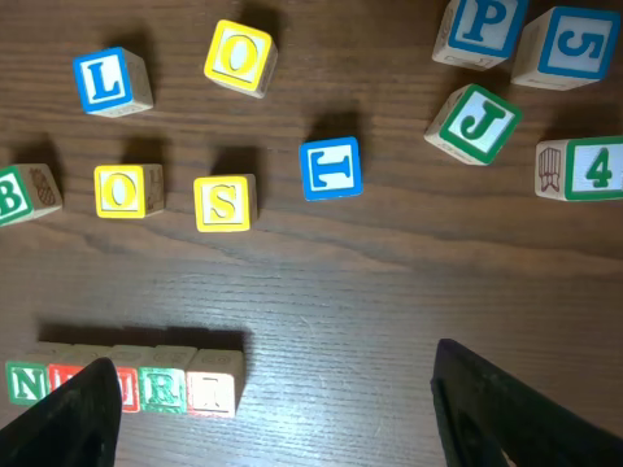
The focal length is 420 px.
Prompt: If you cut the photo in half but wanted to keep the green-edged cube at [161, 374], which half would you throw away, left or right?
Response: right

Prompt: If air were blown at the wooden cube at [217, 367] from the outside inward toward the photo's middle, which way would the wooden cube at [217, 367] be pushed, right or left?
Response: right

